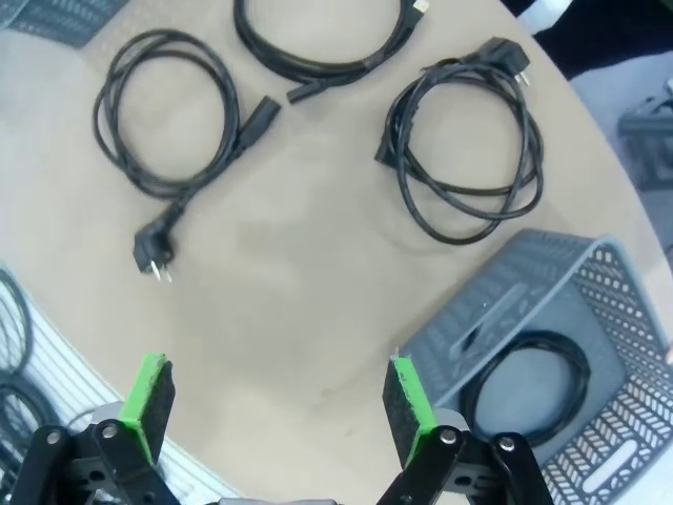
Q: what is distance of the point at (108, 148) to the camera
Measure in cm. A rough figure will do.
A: About 32 centimeters.
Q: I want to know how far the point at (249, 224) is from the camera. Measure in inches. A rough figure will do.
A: About 14 inches.
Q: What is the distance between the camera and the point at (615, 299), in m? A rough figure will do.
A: About 0.29 meters.
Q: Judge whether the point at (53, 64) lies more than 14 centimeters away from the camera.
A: Yes.
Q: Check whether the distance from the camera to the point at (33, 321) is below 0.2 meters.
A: No.
